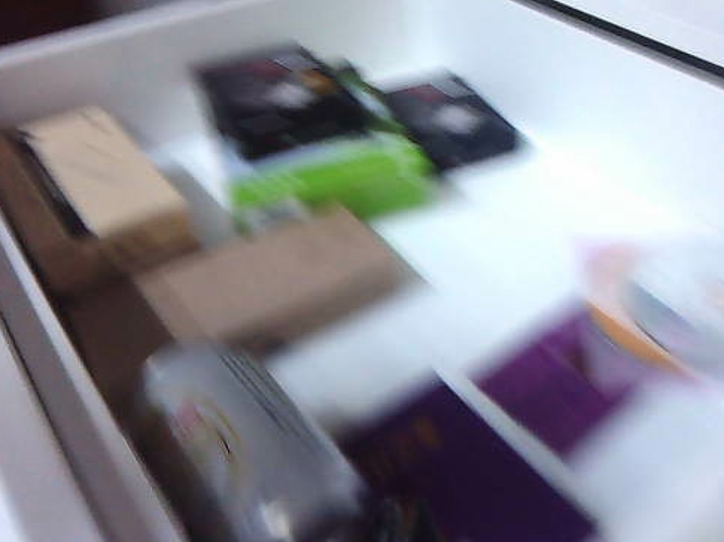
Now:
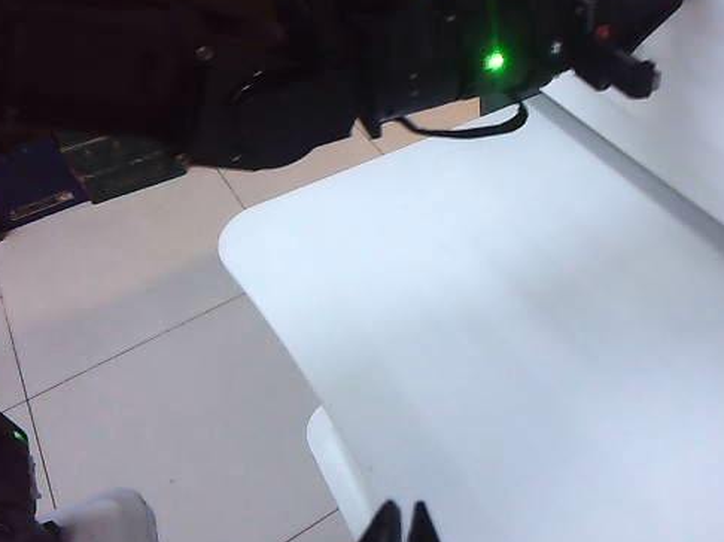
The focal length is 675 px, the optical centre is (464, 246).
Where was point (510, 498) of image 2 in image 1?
out of view
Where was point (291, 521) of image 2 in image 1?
out of view
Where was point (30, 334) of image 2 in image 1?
out of view
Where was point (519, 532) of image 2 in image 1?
out of view
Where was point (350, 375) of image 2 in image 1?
out of view
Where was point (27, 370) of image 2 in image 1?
out of view
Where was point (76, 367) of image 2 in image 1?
out of view
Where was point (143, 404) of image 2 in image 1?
out of view
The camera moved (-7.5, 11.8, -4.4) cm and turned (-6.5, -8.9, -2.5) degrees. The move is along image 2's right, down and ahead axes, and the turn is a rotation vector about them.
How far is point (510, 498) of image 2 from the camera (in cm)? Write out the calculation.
Same point in image 1: out of view, so can't triangulate
Depth ~ 45.6 cm
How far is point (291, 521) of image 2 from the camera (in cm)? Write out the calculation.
Same point in image 1: out of view, so can't triangulate
Depth ~ 125.1 cm
